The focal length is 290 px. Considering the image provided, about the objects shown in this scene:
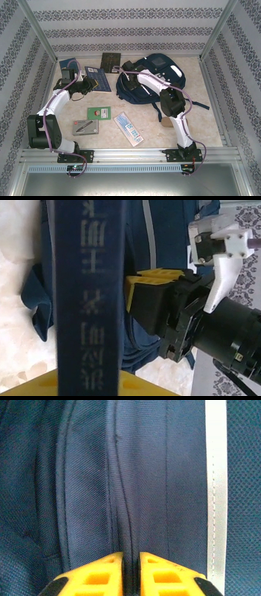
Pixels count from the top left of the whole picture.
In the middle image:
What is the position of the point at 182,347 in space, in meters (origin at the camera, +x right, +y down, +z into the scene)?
(0.047, 0.045, 0.278)

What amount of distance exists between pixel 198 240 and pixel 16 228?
6.32 inches

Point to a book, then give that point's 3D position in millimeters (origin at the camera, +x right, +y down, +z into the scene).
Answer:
(82, 247), at (-7, -8, 43)

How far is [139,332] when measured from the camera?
0.352m

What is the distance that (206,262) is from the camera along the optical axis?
254mm

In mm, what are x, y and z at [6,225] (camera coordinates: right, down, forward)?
(-109, -64, 239)

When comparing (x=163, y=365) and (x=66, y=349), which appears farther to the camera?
(x=163, y=365)

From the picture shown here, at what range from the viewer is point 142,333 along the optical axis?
35.9cm

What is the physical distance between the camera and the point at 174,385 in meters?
0.684

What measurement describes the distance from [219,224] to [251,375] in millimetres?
129

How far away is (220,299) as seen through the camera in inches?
10.66

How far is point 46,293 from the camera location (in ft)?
0.826

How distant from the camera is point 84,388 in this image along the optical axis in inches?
1.97

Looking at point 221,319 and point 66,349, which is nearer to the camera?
point 66,349

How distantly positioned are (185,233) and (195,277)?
13.2 cm

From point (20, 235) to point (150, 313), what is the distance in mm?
145

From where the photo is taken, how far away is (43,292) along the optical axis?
9.90 inches

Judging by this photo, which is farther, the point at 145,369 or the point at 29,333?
the point at 145,369
